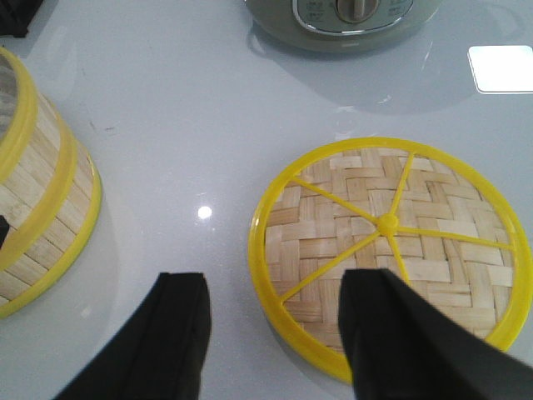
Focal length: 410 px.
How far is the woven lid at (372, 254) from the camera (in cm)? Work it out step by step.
True size ≈ 22.0 cm
Edge pixels: (253, 279), (519, 225)
Apparent size = √((519 − 253)² + (279 − 225)²) = 271 px
Distance from the camera = focal length × true size / apparent size = 410 × 22.0 / 271 = 33.3 cm
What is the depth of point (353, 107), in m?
0.452
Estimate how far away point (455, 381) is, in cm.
6.5
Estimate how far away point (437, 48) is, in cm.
49.1
